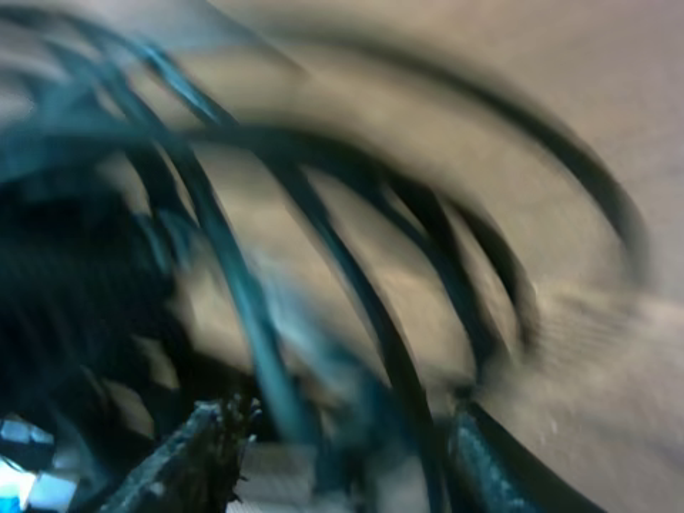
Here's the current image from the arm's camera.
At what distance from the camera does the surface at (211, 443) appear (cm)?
8 centimeters
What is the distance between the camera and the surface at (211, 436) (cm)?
8 centimeters
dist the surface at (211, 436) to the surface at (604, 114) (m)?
0.33 meters
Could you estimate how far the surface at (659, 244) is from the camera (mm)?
253 millimeters
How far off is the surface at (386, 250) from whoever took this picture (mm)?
467 millimeters
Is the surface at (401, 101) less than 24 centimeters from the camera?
No
